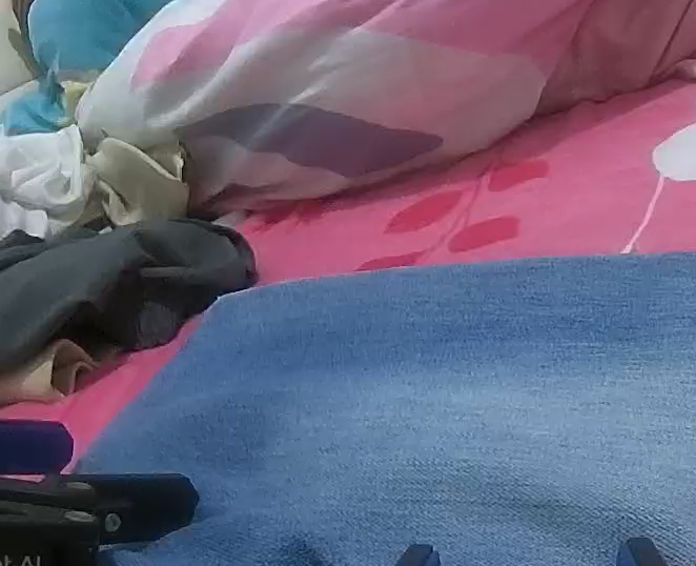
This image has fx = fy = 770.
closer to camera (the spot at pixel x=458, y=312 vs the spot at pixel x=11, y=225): the spot at pixel x=458, y=312
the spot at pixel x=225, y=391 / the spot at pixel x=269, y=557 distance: 3.5 in
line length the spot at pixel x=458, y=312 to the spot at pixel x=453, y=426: 2.2 in
